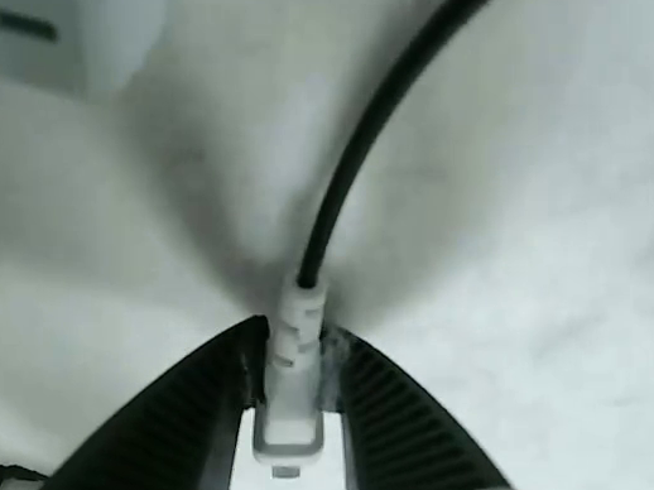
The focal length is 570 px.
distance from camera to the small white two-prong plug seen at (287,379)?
11 cm.
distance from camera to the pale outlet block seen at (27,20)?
6 cm.
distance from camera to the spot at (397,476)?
9 cm.
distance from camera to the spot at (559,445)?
13 cm.
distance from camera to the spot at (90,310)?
13 cm.
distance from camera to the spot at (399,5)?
7 cm.
